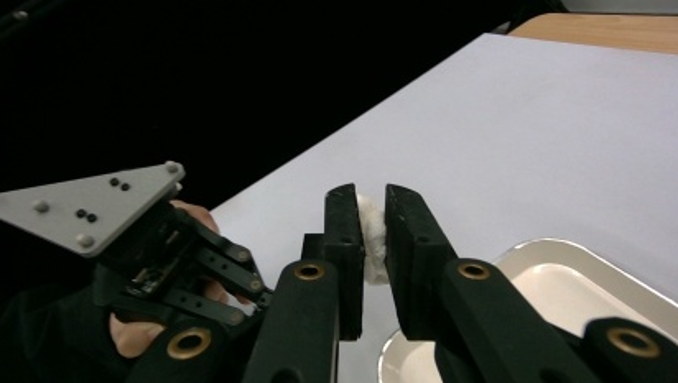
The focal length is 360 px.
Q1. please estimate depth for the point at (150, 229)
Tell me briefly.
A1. It's 185mm away.

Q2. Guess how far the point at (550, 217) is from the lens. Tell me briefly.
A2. Roughly 257mm.

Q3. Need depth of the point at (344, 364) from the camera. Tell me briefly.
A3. I'd say 248mm.

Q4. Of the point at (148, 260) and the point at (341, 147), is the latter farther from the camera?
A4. Yes

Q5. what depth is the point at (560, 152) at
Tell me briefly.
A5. Approximately 297mm.

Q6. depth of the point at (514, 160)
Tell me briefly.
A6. Around 315mm.

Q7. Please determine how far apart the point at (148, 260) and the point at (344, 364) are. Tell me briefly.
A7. Roughly 146mm in a straight line.

